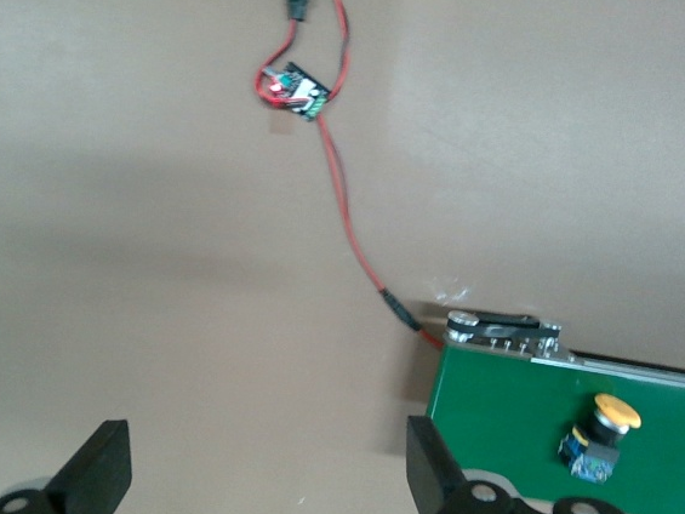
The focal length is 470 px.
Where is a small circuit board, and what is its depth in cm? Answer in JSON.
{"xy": [292, 83], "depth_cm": 44.0}
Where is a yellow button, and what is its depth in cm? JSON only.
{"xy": [618, 412], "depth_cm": 43.8}
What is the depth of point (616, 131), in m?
0.456
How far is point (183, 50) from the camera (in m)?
0.443
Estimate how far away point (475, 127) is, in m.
0.457
